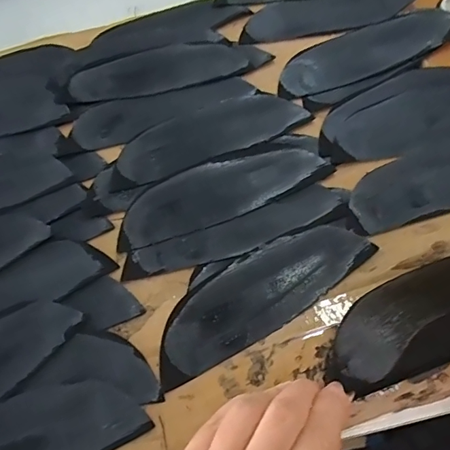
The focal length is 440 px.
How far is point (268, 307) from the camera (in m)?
0.266
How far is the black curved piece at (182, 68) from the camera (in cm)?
35.0
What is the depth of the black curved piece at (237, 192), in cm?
29.8
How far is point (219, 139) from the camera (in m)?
0.317
